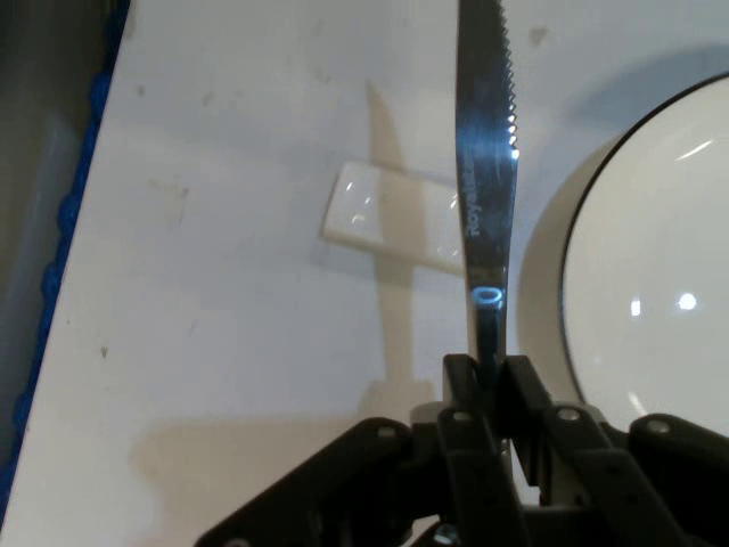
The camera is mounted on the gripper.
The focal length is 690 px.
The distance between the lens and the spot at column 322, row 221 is 291 mm.
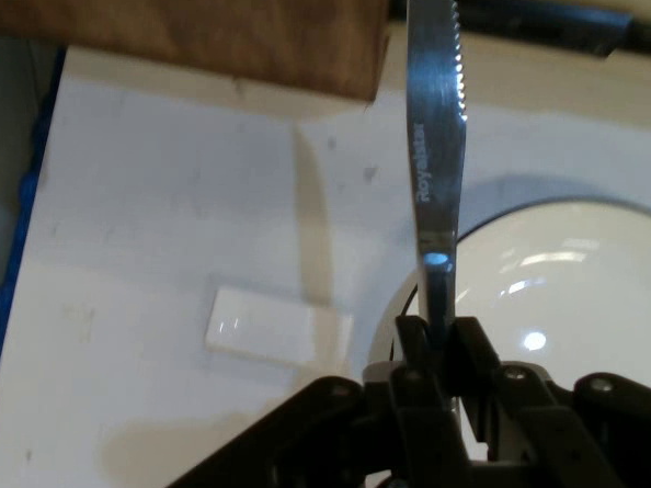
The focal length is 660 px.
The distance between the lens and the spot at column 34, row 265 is 357 mm.
